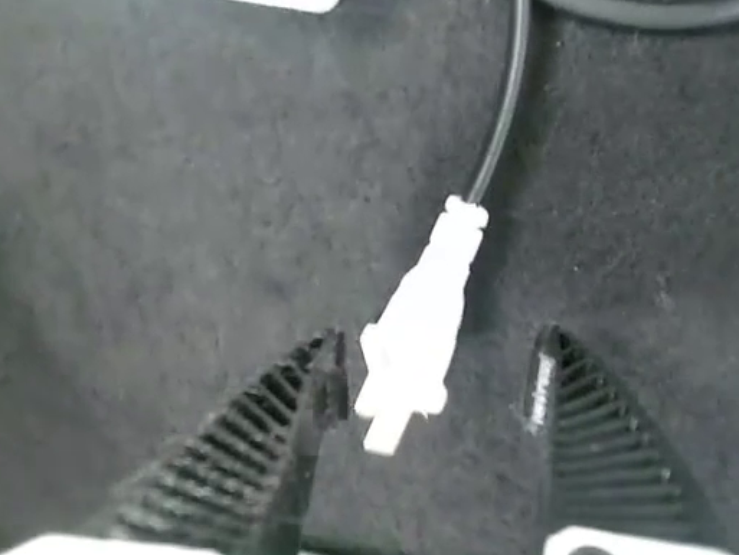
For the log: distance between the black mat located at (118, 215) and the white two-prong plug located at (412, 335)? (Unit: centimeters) Approximately 7.0 cm.
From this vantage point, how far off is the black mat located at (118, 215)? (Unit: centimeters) Approximately 14.4 cm.
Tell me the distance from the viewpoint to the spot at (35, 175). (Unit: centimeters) I'd say 14.4 cm.
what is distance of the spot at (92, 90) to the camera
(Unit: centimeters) It's 13.4 cm away.
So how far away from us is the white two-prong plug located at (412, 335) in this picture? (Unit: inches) The depth is 4.8 in.
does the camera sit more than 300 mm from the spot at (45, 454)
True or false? False
